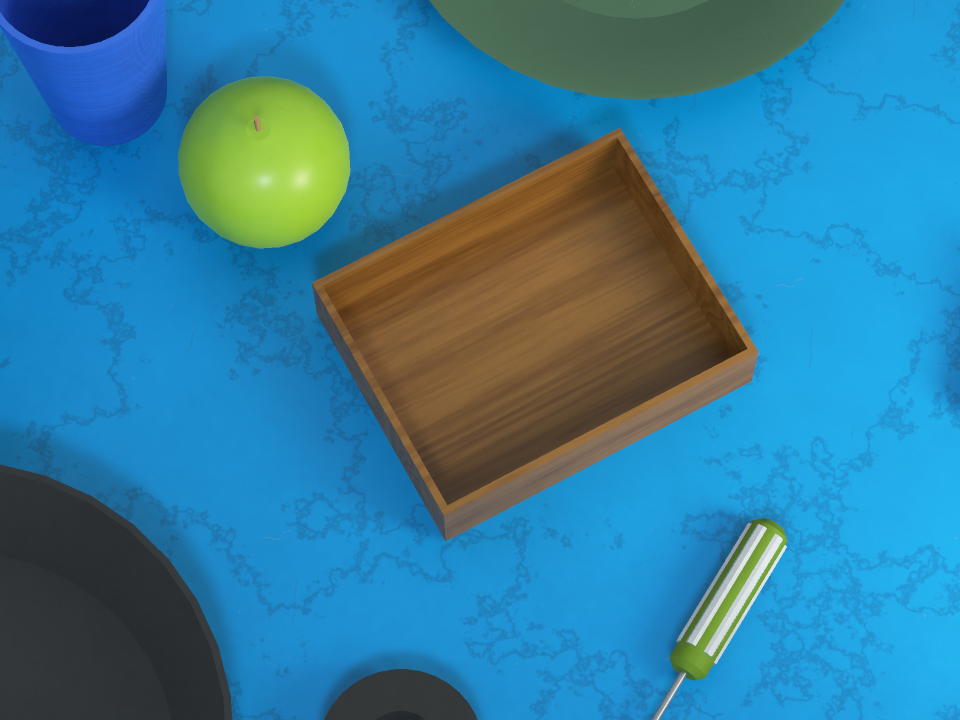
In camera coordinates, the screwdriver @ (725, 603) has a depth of 4 ft.
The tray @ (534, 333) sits 4 ft from the camera.
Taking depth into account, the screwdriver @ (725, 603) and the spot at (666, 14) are 1 ft apart.
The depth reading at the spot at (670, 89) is 4 ft.
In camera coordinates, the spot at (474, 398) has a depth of 4 ft.
